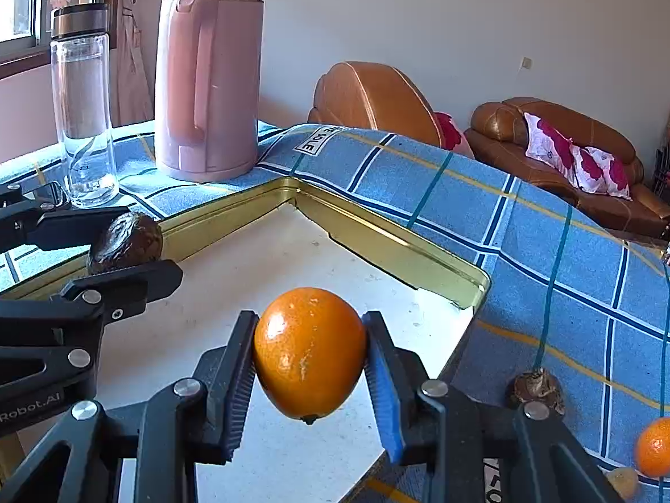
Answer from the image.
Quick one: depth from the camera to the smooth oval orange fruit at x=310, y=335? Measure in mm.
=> 94 millimetres.
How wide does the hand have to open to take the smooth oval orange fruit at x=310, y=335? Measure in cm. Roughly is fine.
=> 3 centimetres.
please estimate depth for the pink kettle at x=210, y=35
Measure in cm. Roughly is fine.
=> 30 centimetres.
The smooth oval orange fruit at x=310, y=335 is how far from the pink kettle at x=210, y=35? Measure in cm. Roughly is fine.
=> 32 centimetres.
